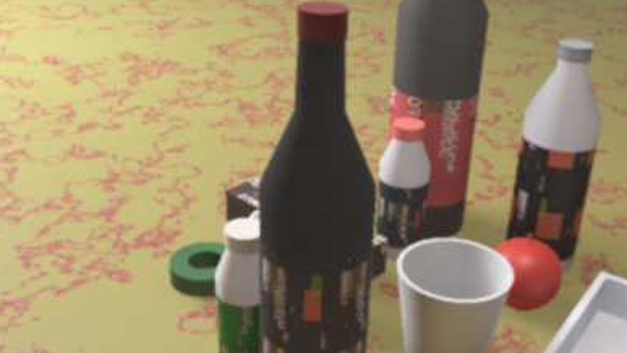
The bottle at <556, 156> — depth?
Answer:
About 67.8 cm
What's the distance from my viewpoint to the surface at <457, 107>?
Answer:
About 72.7 cm
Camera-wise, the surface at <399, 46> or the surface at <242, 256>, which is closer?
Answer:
The surface at <242, 256>
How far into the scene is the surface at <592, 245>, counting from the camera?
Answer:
About 78.6 cm
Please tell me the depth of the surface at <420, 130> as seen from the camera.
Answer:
About 70.3 cm
